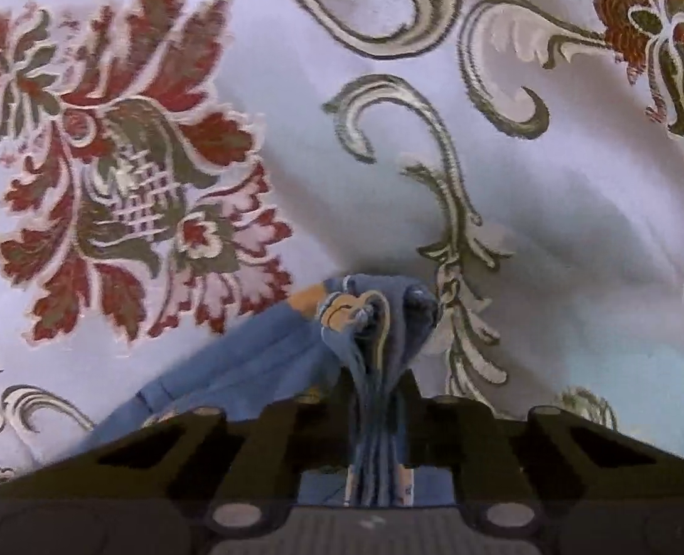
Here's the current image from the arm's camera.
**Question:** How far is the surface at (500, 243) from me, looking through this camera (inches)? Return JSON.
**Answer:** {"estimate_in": 5.7}

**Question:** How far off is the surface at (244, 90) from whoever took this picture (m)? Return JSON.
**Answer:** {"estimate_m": 0.145}

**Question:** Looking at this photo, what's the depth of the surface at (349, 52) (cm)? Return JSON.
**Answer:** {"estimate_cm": 13.4}

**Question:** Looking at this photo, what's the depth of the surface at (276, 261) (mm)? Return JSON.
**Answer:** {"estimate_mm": 178}

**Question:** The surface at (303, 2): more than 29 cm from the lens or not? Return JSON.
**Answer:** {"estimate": false}

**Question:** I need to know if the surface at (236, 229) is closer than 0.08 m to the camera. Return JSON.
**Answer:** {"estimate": false}

